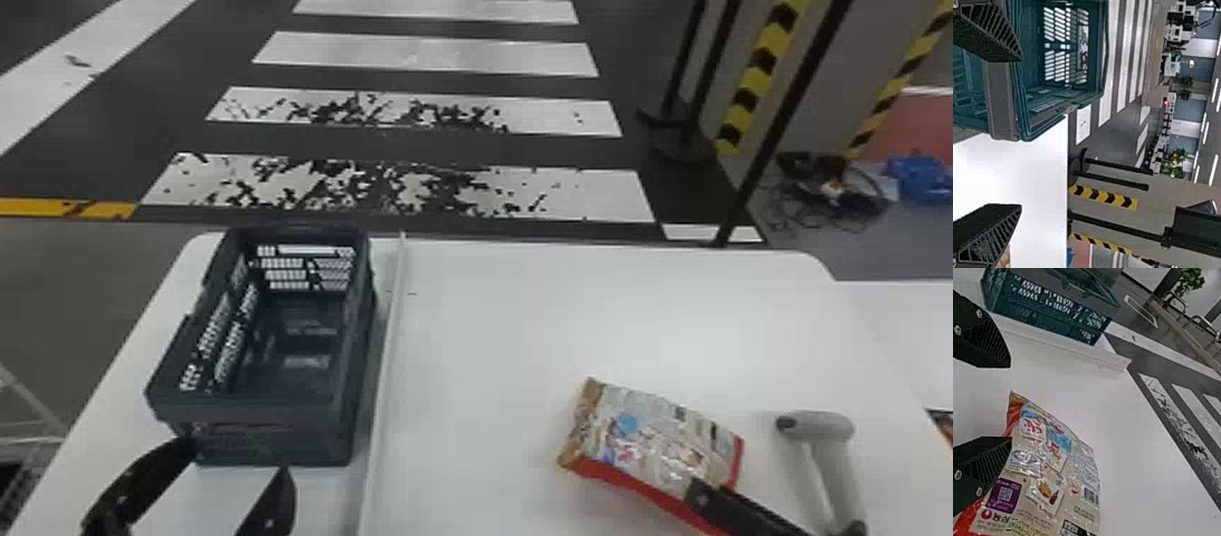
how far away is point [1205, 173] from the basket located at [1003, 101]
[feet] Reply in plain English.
roughly 34.8 feet
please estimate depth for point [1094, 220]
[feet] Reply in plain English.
About 6.2 feet.
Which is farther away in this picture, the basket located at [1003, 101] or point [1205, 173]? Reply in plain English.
My answer is point [1205, 173].
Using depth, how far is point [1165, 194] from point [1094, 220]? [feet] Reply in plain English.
They're about 4.2 feet apart.
